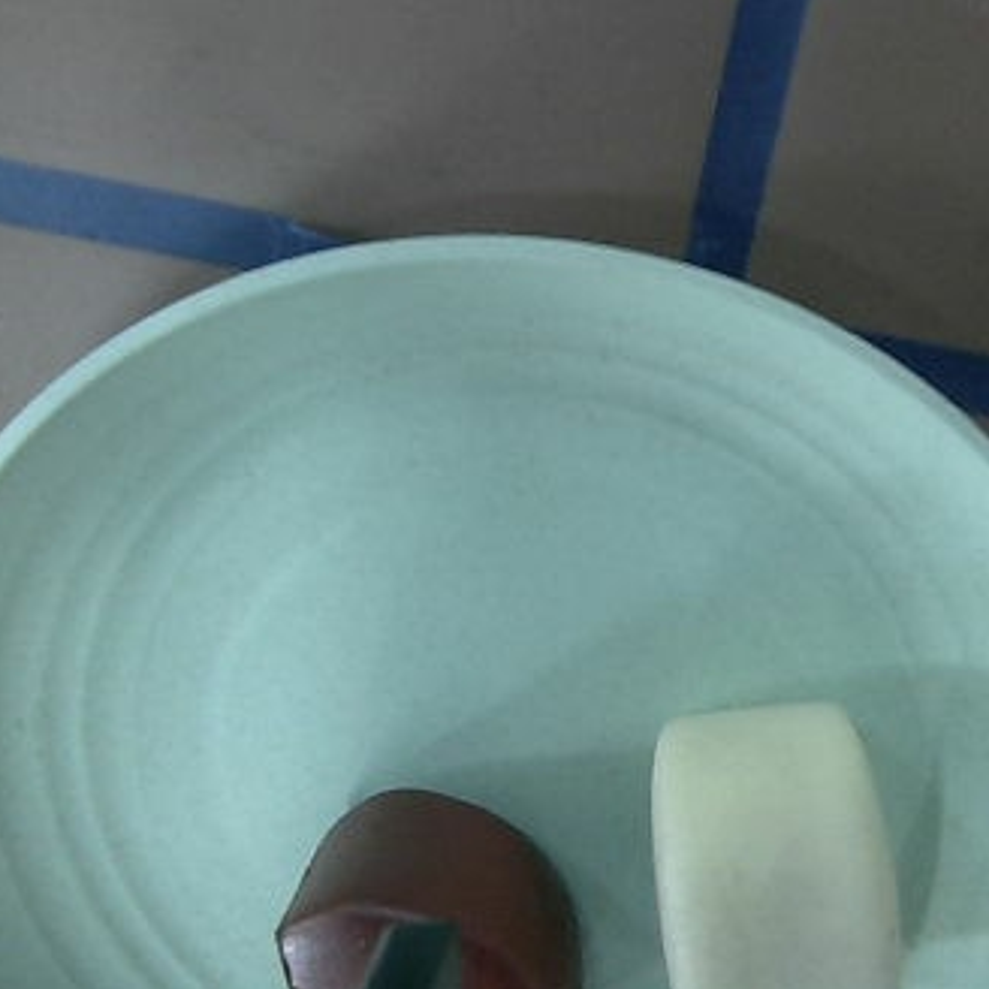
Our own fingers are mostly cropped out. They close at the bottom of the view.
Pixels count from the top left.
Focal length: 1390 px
[INFO] the green plate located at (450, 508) lateral displacement from the fingertips: left by 4.7 cm
[INFO] the green plate forward distance from tips along the gripper's pointing direction: 7.0 cm
